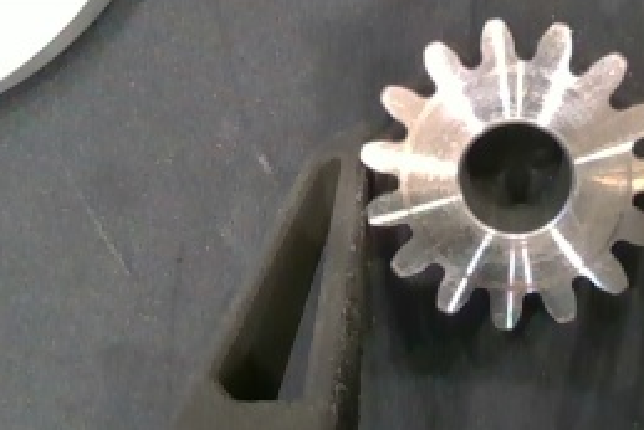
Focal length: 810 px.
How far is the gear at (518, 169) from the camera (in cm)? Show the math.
True size ≈ 3.8 cm
Edges: (498, 20), (535, 291)
Size in pixels = √((535 - 498)² + (291 - 20)²) = 274 px
Depth = focal length · true size / size in pixels = 810 · 3.8 / 274 = 11.2 cm
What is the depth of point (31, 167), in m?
0.14
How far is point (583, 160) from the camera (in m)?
0.11
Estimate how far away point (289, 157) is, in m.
0.14
